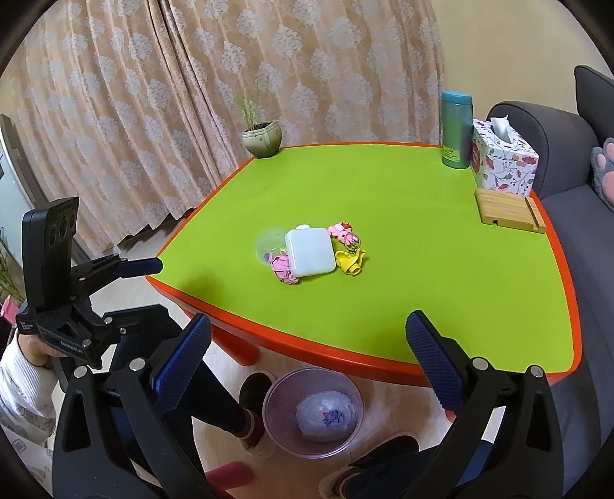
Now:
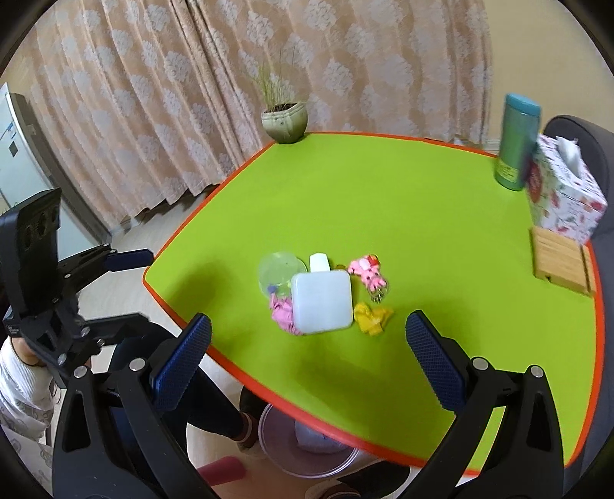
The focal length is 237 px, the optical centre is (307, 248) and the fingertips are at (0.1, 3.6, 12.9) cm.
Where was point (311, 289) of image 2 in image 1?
[302, 240]
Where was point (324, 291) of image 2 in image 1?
[311, 241]
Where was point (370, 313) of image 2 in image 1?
[349, 254]
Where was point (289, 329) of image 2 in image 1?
[287, 276]
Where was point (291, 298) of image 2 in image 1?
[286, 250]
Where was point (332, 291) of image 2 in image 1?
[318, 242]
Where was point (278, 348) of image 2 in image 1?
[278, 297]
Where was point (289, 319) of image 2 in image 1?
[286, 266]
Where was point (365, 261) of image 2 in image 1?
[340, 226]
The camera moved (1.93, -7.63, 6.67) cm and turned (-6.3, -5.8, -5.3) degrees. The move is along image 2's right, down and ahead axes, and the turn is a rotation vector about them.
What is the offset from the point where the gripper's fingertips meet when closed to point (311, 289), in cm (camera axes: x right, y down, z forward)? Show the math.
In image 1: (302, 240)
Lens distortion: small
Corrected for the turn = (302, 240) rotated by (6.3, 5.8, 5.3) degrees = (328, 214)
Disparity in y = 214 - 289 = -75 px
Pixels from centre = 214 - 248 = -34 px
Depth = (focal length * move down - pixels from centre * move ahead) / disparity = (237 * (-7.63) - (-34) * 6.67) / (-75) = (-1808.31 - (-226.78)) / (-75) = -1581.53 / (-75) = 21.1 cm
Right of the camera = (x - centre x) * depth / focal length = (311 - 307) * 21.1 / 237 = 0.4 cm
Down from the camera = (y - centre y) * depth / focal length = (289 - 248) * 21.1 / 237 = 3.7 cm
Offset = (right, down, depth) - fingertips = (0.4, 3.7, 21.1) - (0.1, 3.6, 12.9) = (0.3, 0.1, 8.2) cm
Would the fingertips close on that exact spot? no
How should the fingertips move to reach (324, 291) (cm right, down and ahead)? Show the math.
In image 1: (311, 241)
Lens distortion: small
Corrected for the turn = (311, 241) rotated by (6.3, 5.8, 5.3) degrees = (337, 216)
Disparity in y = 216 - 291 = -75 px
Pixels from centre = 216 - 248 = -32 px
Depth = (focal length * move down - pixels from centre * move ahead) / disparity = (237 * (-7.63) - (-32) * 6.67) / (-75) = (-1808.31 - (-213.44)) / (-75) = -1594.87 / (-75) = 21.3 cm
Right of the camera = (x - centre x) * depth / focal length = (324 - 307) * 21.3 / 237 = 1.5 cm
Down from the camera = (y - centre y) * depth / focal length = (291 - 248) * 21.3 / 237 = 3.9 cm
Offset = (right, down, depth) - fingertips = (1.5, 3.9, 21.3) - (0.1, 3.6, 12.9) = (1.4, 0.3, 8.4) cm
Would the fingertips close on that exact spot? no
